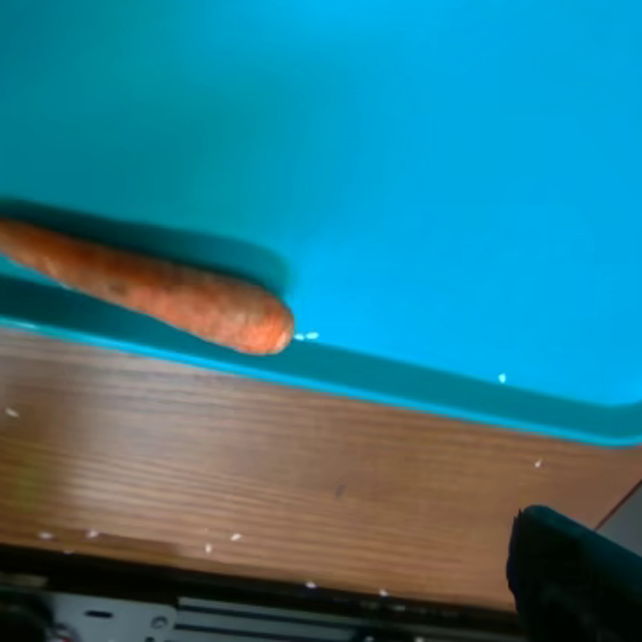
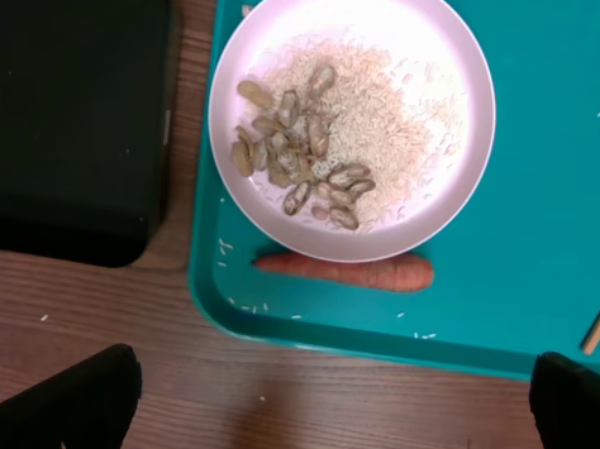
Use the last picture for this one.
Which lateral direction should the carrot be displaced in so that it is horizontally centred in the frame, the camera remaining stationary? left
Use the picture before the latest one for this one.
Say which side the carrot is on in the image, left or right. left
